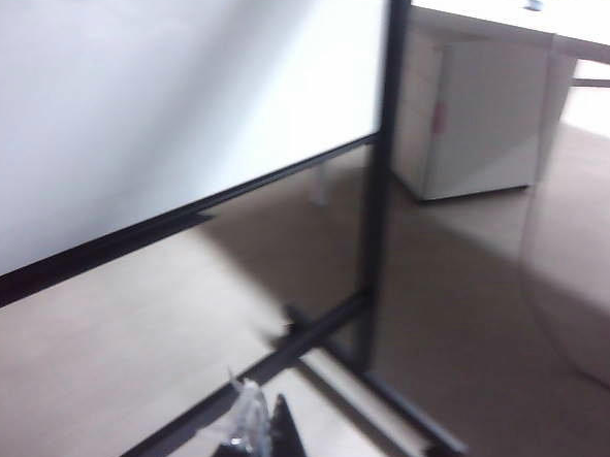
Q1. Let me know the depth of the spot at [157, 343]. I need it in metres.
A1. 1.29 m

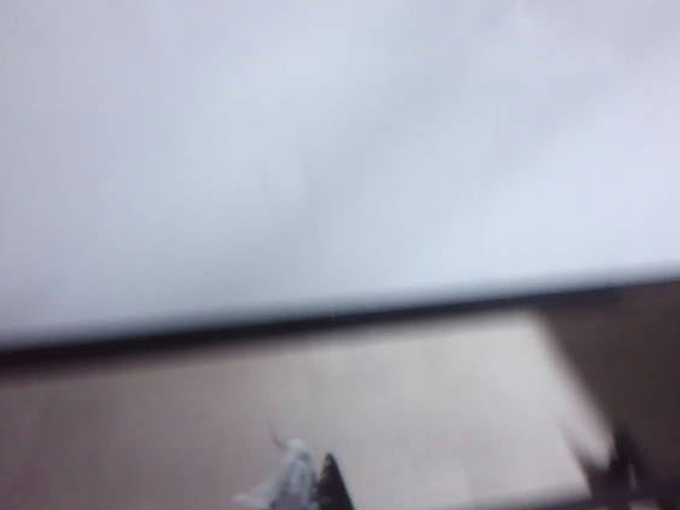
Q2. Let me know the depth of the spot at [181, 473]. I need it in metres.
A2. 1.18 m

